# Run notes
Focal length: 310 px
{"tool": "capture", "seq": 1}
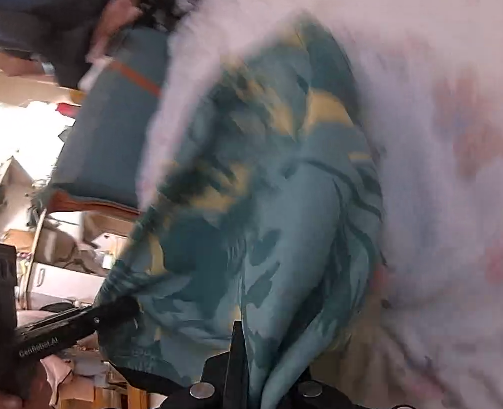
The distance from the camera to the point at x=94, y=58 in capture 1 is 87.6 centimetres.
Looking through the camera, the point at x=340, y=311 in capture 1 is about 9.2 centimetres away.
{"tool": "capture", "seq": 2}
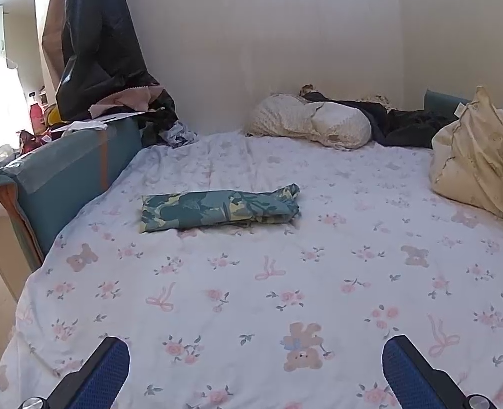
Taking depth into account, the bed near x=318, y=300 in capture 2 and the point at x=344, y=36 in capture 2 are 163.1 centimetres apart.
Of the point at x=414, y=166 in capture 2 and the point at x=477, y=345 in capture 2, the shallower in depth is the point at x=477, y=345 in capture 2.
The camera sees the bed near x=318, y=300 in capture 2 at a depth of 40.1 centimetres.
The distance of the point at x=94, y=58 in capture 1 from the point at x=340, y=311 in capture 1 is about 111.3 centimetres.
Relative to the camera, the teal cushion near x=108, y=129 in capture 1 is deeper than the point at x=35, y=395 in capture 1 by 44.8 centimetres.
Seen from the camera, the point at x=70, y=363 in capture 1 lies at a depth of 132.4 centimetres.
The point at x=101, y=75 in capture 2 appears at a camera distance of 112.8 centimetres.
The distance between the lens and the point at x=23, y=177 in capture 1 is 251.4 centimetres.
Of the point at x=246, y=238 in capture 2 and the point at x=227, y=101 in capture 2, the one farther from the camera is the point at x=227, y=101 in capture 2.
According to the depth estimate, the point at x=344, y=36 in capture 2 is 152.3 centimetres from the camera.
